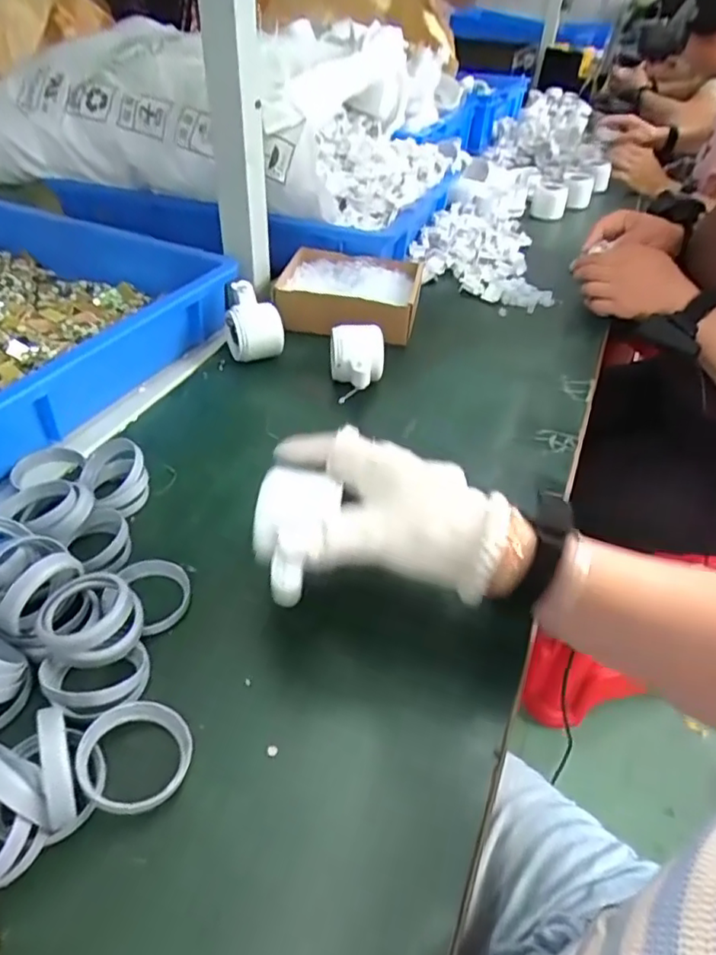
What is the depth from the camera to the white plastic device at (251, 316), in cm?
67.3
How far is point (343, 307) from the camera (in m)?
0.737
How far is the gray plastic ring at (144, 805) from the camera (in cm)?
33.4
